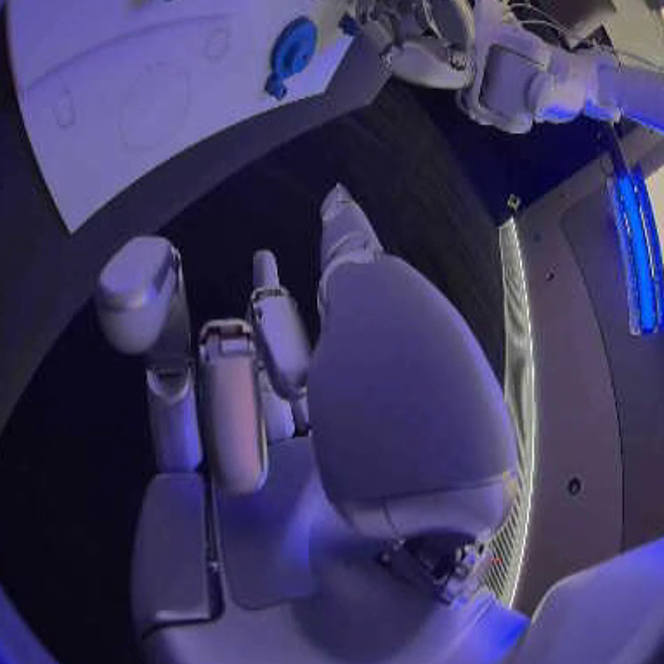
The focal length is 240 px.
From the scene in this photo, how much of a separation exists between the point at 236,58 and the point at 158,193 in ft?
0.45

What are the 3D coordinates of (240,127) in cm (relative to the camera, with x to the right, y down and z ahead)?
(-11.6, -20.2, 23.1)

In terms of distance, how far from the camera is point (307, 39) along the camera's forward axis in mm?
158

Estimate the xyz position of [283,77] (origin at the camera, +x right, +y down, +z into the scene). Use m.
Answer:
(-0.053, -0.220, 0.188)

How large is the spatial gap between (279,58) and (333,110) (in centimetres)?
33.0

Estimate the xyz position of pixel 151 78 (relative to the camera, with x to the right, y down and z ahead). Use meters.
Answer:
(-0.121, -0.130, 0.087)

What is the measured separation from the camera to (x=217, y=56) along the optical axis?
117 millimetres

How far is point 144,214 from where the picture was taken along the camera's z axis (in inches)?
7.36

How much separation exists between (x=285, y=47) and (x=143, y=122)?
144 millimetres

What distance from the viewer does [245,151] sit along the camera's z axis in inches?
11.21

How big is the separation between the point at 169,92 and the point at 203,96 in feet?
0.13

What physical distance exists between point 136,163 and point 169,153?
36mm

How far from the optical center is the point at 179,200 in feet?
0.76

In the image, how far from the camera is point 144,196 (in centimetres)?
17.2

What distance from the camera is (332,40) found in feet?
0.68

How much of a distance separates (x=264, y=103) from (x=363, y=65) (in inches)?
11.08

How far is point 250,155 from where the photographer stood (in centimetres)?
30.3

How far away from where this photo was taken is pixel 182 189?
223mm
